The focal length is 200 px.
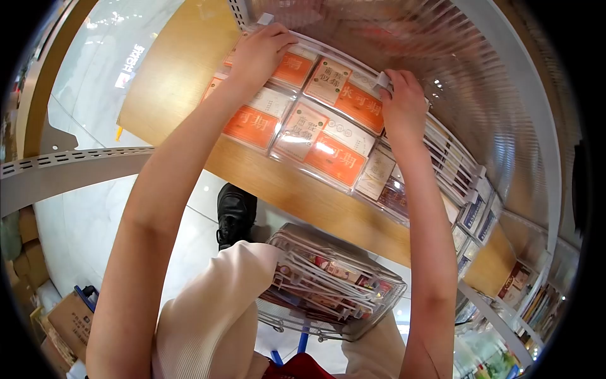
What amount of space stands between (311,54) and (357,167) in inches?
8.07

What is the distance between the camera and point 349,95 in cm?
27.9

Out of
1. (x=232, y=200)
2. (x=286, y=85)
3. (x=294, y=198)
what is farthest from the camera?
(x=232, y=200)

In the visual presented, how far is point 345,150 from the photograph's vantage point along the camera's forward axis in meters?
0.295

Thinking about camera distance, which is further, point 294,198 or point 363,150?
point 294,198

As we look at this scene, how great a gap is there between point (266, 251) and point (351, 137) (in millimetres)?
252

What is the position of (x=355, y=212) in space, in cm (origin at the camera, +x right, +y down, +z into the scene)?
(14.1, 5.2, 41.2)

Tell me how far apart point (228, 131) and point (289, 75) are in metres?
0.132

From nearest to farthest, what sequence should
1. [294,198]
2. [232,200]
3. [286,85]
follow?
[286,85]
[294,198]
[232,200]

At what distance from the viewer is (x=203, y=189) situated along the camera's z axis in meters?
0.517

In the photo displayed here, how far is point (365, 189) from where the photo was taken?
12.57 inches

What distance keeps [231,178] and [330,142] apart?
219 millimetres

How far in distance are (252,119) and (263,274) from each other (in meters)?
0.258

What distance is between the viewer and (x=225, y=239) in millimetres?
423

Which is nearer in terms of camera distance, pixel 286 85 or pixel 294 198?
pixel 286 85

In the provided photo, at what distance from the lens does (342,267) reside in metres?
0.418

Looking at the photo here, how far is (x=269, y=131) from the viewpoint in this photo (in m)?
0.290

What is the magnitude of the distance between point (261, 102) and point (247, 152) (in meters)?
0.126

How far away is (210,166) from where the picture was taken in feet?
1.273

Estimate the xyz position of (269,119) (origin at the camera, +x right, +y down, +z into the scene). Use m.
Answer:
(-0.034, -0.108, 0.285)

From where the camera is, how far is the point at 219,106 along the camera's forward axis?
211 millimetres

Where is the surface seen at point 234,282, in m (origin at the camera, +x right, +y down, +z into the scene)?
(-0.082, 0.132, 0.246)
